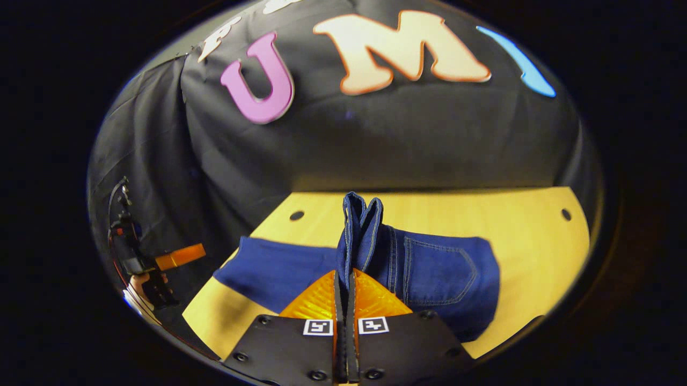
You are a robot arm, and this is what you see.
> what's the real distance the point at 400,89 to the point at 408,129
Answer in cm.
11.0
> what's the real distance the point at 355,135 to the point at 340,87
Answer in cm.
14.7
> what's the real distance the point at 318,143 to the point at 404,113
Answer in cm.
24.0
